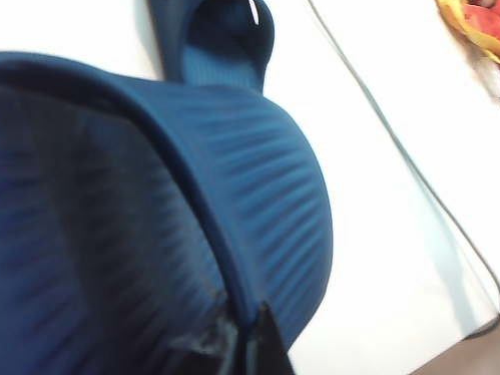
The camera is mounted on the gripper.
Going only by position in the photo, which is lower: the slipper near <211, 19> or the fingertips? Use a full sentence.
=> In the photo, the fingertips appear lower than the slipper near <211, 19>.
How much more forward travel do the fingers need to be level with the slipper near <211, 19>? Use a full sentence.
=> The gripper's remaining advance to be level with the slipper near <211, 19> is 38.8 cm.
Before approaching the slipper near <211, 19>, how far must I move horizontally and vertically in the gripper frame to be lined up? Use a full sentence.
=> Aligning the claw with the slipper near <211, 19> in gripper coordinates takes 7.1 cm left and 3.9 cm down.
